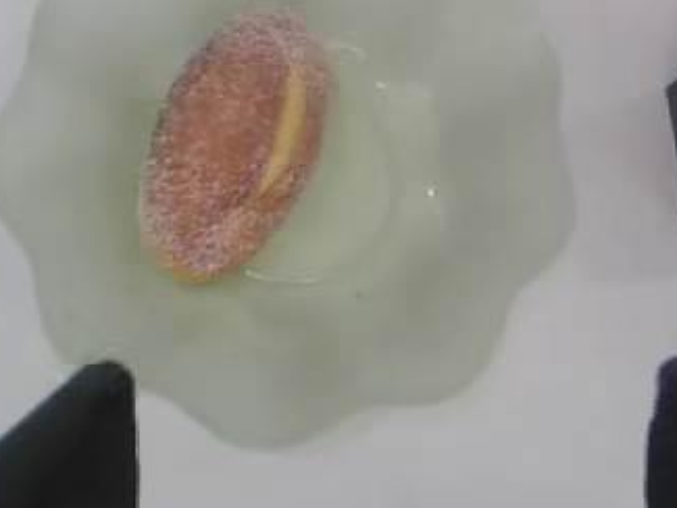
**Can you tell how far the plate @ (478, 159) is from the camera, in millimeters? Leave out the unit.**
425

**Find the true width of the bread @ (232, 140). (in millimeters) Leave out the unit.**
60

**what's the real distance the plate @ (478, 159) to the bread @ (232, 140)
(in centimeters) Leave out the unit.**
10.6

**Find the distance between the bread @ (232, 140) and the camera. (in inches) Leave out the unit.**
15.0

